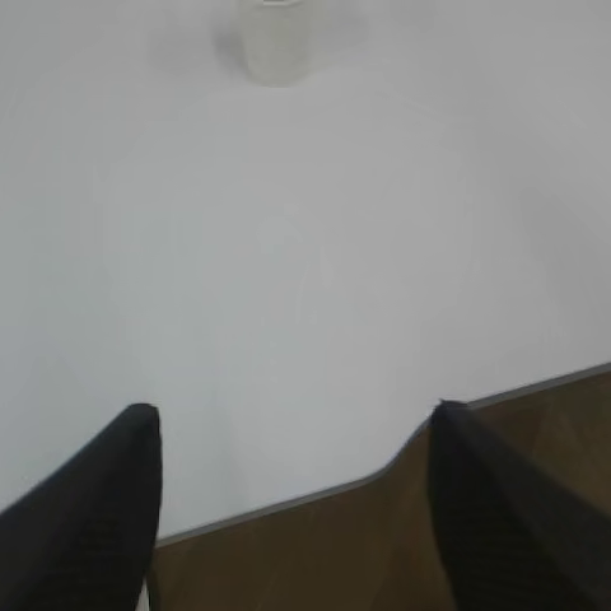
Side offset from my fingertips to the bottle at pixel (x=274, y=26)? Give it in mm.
12 millimeters left or so.
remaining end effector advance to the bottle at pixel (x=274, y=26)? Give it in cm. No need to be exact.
About 39 centimeters.
